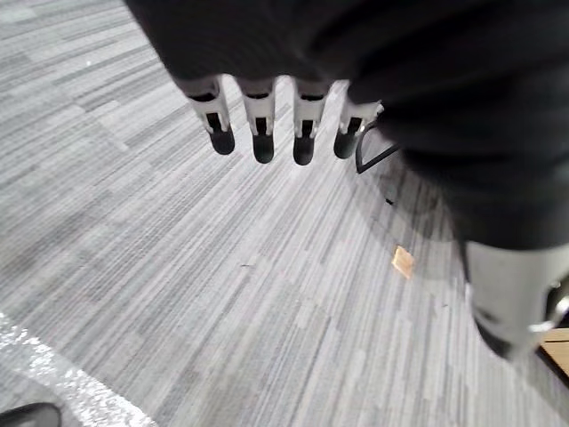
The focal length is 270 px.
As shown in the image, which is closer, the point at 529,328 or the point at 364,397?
the point at 529,328

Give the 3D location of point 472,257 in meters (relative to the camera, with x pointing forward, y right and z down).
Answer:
(0.098, 0.066, 0.013)

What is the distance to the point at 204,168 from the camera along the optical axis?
26.23 inches

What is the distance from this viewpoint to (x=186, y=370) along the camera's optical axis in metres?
0.484

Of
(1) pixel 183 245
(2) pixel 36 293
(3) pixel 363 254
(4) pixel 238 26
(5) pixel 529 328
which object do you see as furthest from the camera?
(3) pixel 363 254

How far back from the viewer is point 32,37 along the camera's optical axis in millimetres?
540

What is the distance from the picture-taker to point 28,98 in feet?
1.631

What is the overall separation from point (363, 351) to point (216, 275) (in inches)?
18.28

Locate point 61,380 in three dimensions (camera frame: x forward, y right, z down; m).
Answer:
(0.390, -0.339, 0.235)

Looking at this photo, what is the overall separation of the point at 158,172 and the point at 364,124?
57.5cm

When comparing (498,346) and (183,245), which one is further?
(183,245)

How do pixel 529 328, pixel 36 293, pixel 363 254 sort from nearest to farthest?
pixel 529 328 < pixel 36 293 < pixel 363 254

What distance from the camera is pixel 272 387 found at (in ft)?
1.846

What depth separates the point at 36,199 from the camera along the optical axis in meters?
0.451

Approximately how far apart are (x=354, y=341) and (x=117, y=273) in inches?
23.53

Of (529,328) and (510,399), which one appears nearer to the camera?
(529,328)

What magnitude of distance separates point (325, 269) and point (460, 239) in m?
0.689

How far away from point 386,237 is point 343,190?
241 millimetres

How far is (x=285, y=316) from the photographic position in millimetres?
644

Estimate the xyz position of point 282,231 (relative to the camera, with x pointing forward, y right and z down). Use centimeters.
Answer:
(73.3, -2.7, 2.9)

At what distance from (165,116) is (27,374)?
55.4 cm

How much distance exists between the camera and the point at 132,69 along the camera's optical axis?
2.136 feet

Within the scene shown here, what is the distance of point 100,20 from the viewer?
64.7 centimetres
